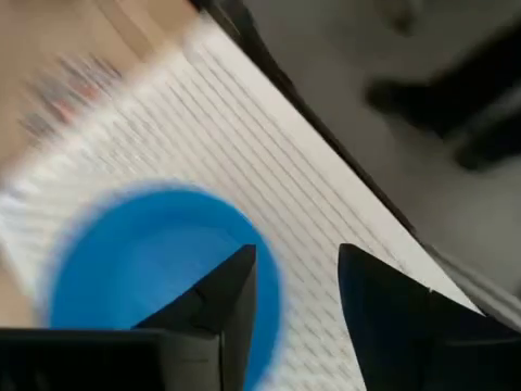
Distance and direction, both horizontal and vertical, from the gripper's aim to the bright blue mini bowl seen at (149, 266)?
Left 8 centimeters, then down 6 centimeters.
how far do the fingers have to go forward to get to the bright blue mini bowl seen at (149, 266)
9 centimeters.
